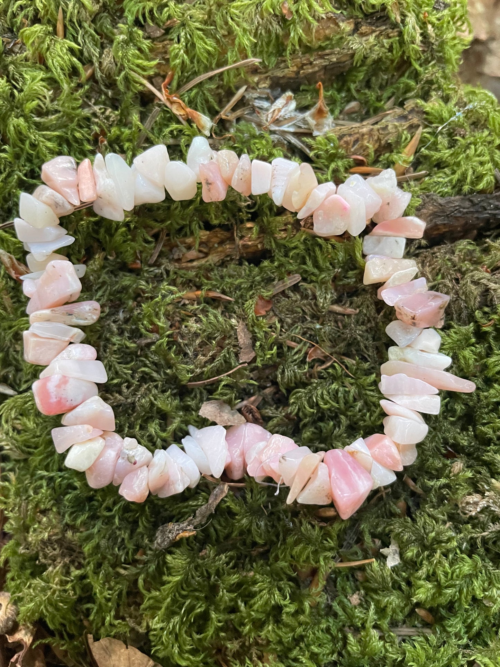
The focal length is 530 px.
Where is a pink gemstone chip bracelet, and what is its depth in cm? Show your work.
Location: (245, 440)
Opposite edges: (25, 277), (471, 390)
Apparent size = √((471 − 25)² + (390 − 277)²) = 460 px
True size ≈ 7.6 cm
Distance from the camera = focal length × true size ÷ apparent size = 530 × 7.6 ÷ 460 = 8.8 cm
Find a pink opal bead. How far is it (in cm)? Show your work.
Location: (428, 377)
Opposite edges: (381, 365), (475, 387)
Apparent size = √((475 − 381)² + (387 − 365)²) = 97 px
True size ≈ 1.6 cm
Distance from the camera = focal length × true size ÷ apparent size = 530 × 1.6 ÷ 97 = 8.7 cm
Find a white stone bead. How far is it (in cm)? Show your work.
Location: (77, 370)
Opposite edges: (44, 369), (107, 374)
Apparent size = √((107 − 44)² + (374 − 369)²) = 63 px
True size ≈ 1.0 cm
Distance from the camera = focal length × true size ÷ apparent size = 530 × 1.0 ÷ 63 = 8.4 cm
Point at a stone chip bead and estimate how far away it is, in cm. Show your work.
Location: (69, 314)
Opposite edges: (29, 317), (100, 311)
Apparent size = √((100 − 29)² + (317 − 311)²) = 71 px
True size ≈ 1.2 cm
Distance from the camera = focal length × true size ÷ apparent size = 530 × 1.2 ÷ 71 = 9.0 cm
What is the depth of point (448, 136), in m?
0.099
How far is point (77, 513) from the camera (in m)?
0.089
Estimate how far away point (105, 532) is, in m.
0.087
